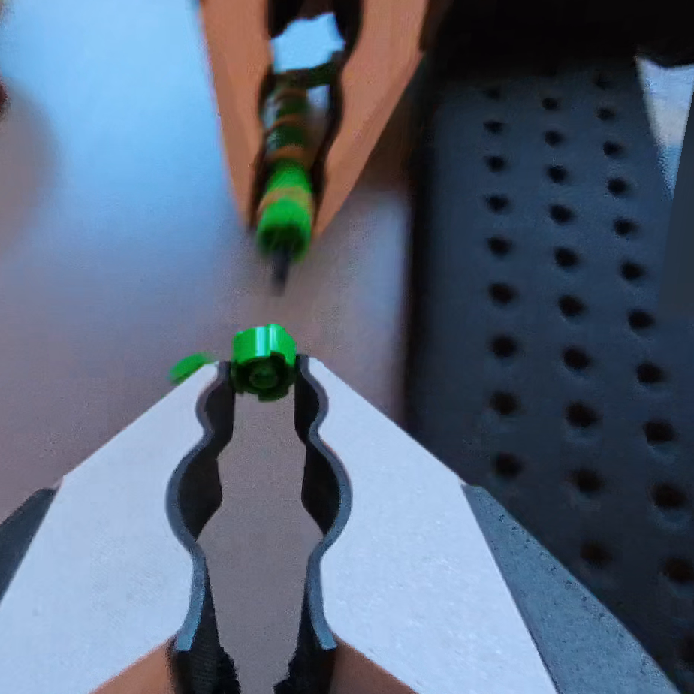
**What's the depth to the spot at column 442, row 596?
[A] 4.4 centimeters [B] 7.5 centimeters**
B

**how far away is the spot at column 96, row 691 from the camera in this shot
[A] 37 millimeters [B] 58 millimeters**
B

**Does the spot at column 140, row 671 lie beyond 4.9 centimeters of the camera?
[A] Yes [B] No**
A

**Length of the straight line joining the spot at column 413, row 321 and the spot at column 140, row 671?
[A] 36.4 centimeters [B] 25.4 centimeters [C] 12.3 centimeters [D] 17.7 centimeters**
D

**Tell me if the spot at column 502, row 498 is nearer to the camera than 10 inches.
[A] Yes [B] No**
A

